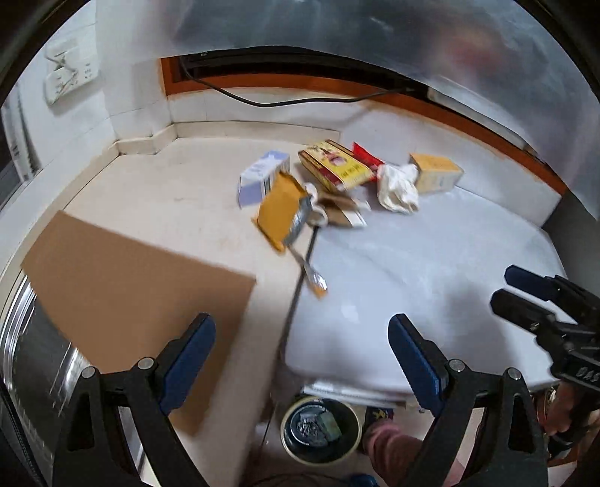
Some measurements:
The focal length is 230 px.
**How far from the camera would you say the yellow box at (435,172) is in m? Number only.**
0.322

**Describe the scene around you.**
I see a pale countertop next to a white surface, with small boxes, packets, crumpled white material and a spoon gathered toward the back. A flat piece of brown cardboard lies on the left, and an open bin with some rubbish in it sits below. Black gripper arms with blue pads reach in from the bottom and the right.

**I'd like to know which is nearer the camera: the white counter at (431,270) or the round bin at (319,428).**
white counter

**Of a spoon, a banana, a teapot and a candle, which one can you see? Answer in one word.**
Spoon

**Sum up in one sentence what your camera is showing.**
The picture shows black grippers with blue pads in front of a pale counter and a white surface holding a small cluster of boxes, packets and a spoon.

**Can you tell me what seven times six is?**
It's forty-two.

